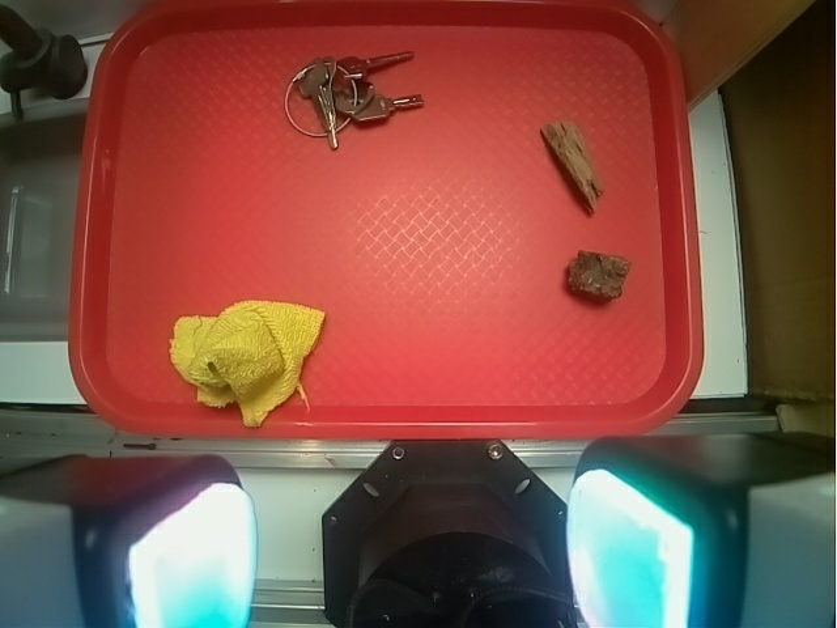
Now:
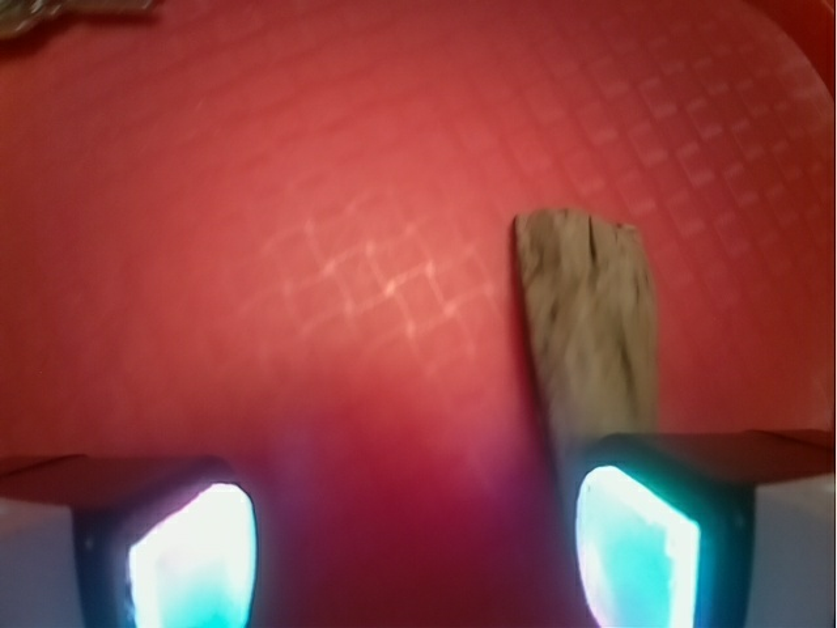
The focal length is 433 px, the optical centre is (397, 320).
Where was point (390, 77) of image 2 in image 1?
[491, 101]
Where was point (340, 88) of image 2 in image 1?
[479, 109]
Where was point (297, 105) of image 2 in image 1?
[470, 117]
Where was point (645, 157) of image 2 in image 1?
[570, 99]
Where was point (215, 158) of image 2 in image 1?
[454, 138]
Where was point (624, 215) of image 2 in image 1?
[569, 118]
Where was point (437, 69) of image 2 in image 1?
[503, 95]
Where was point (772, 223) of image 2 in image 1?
[617, 104]
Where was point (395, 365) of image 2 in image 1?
[520, 176]
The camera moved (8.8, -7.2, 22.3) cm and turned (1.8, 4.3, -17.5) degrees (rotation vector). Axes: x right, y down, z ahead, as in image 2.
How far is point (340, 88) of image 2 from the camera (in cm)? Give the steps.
Same point in image 1: (479, 109)
Lens distortion: small
Without the rotation = (479, 109) rotated by (-1.8, -4.3, 17.5) degrees = (501, 157)
Shift in x = 501 - 340 = 161 px
Pixels from centre = 501 - 397 = 104 px
Depth = (focal length * move right - pixels from centre * move ahead) / shift = (433 * 8.8 - 104 * 22.3) / 161 = (3810.4 - 2319.2) / 161 = 1491.2 / 161 = 9.3 cm
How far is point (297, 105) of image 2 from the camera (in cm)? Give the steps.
Same point in image 1: (470, 117)
Lens distortion: small
Without the rotation = (470, 117) rotated by (-1.8, -4.3, 17.5) degrees = (491, 161)
Shift in x = 491 - 297 = 194 px
Pixels from centre = 491 - 397 = 94 px
Depth = (focal length * move right - pixels from centre * move ahead) / shift = (433 * 8.8 - 94 * 22.3) / 194 = (3810.4 - 2096.2) / 194 = 1714.2 / 194 = 8.8 cm
